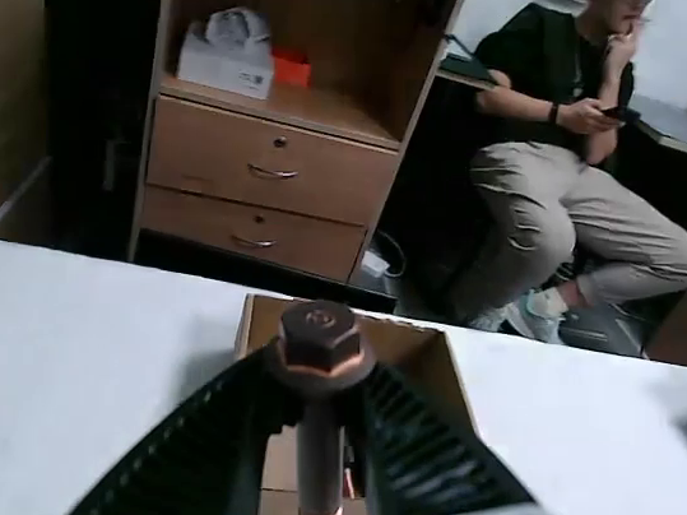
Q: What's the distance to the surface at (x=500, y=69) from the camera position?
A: 1.754 m, roughly.
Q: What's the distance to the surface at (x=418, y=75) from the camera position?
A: 1.196 m, roughly.
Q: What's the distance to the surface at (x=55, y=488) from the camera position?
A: 0.306 m, roughly.
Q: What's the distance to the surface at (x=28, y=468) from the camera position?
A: 0.311 m, roughly.
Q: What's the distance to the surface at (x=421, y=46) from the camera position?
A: 1.201 m, roughly.
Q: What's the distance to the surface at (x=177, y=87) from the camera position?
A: 1.129 m, roughly.
